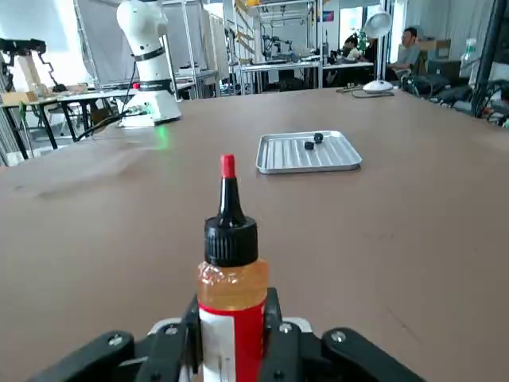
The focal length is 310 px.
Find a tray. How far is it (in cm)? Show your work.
Position in the image: (283, 154)
Opposite edges: (258, 154), (355, 149)
Span in pixels = √((355 - 258)² + (154 - 149)²) = 97 px
True span ≈ 20.0 cm
Depth = focal length · true span / span in pixels = 310 · 20.0 / 97 = 63.9 cm
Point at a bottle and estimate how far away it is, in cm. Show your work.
Position in the image: (232, 274)
Opposite edges: (199, 268), (267, 268)
Span in pixels = 267 - 199 = 68 px
True span ≈ 2.7 cm
Depth = focal length · true span / span in pixels = 310 · 2.7 / 68 = 12.3 cm
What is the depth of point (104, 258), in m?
0.366
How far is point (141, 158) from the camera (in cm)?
73.7
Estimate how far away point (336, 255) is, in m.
0.335
